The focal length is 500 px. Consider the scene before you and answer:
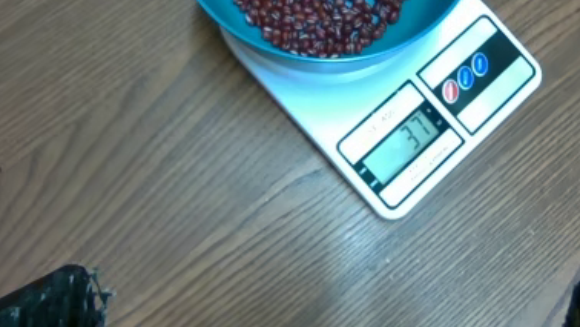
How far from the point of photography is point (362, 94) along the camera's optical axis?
0.32 meters

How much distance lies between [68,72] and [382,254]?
0.811 ft

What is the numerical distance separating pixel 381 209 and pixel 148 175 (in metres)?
0.15

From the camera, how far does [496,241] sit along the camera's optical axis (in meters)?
0.32

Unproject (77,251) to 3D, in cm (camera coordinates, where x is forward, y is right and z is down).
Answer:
(33.4, -13.3, 5.4)

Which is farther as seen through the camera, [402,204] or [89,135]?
[89,135]

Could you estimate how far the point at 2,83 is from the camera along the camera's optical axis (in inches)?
14.05

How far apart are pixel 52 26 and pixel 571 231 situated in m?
0.39

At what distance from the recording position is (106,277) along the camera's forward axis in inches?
13.02

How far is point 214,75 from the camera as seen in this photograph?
0.35 m

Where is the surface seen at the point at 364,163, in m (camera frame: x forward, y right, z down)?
(0.314, 0.048, 0.000)

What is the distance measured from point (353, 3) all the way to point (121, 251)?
8.47 inches

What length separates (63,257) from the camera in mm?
334

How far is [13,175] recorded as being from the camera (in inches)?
13.58

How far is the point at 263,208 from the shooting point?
0.33 metres

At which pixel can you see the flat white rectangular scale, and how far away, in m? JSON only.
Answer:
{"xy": [491, 72], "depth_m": 0.321}

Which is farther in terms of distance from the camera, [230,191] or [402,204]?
[230,191]
